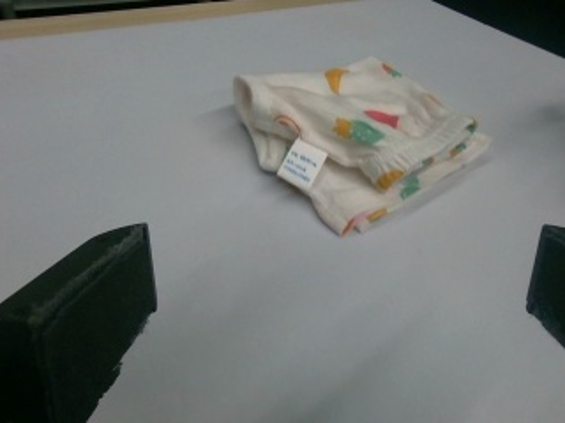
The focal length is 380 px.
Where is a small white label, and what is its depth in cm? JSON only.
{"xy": [301, 164], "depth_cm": 22.2}
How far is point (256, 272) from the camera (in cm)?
18.3
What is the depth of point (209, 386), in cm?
14.4
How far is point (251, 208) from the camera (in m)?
0.212
